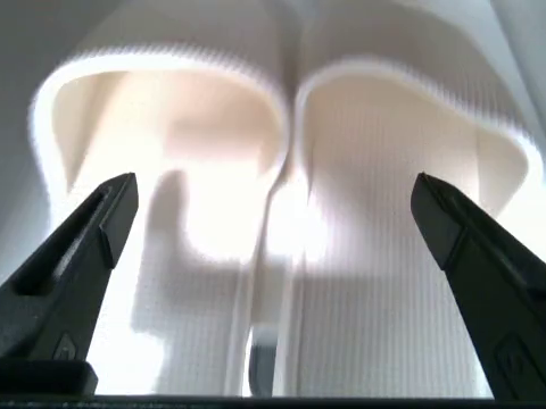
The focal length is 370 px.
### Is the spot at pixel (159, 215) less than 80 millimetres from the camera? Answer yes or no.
No

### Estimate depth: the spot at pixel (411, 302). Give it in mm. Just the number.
133

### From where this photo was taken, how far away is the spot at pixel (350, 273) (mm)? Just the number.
135

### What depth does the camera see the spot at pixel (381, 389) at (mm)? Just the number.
122

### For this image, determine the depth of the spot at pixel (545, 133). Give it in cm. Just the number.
20.3

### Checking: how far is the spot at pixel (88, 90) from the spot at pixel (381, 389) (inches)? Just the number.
5.8

